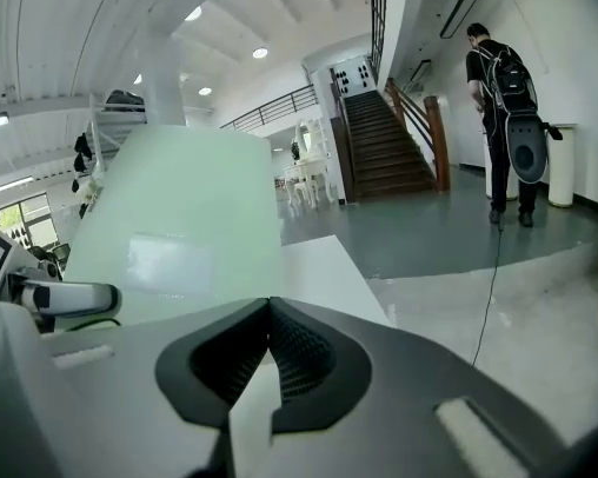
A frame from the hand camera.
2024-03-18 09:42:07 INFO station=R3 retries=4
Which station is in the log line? The station in the log line is R3.
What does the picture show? A wide-angle view past a dark gripper shows a pale green surface, a staircase and a person in dark clothes standing with their back to the camera in a bright white room.
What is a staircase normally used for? It is used for walking up or down between floors.
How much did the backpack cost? The photo doesn't show what the backpack cost, so I can't tell.
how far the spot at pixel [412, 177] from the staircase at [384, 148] 0.9 m
